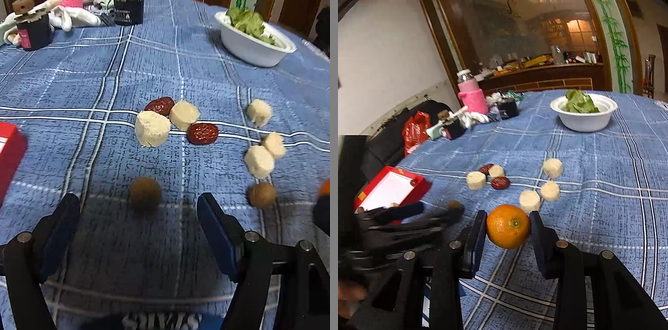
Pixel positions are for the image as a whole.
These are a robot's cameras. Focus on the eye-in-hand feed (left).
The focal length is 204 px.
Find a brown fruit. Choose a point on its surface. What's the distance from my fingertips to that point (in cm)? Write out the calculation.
Where the fingertips would meet: at (137, 194), depth ≈ 13.1 cm
Brown fruit: at (145, 198), depth ≈ 13.2 cm
Forward = object depth - fingertip depth = 13.2 - 13.1 = 0.1 cm
Right of the fingertips ≈ 0.5 cm
Down from the fingertips ≈ 0.3 cm
Distance = √(forward² + right² + down²) = √(0.1² + 0.5² + 0.3²) = 0.6 cm
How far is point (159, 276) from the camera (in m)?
0.11
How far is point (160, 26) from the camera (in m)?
0.33
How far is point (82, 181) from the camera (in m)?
0.15
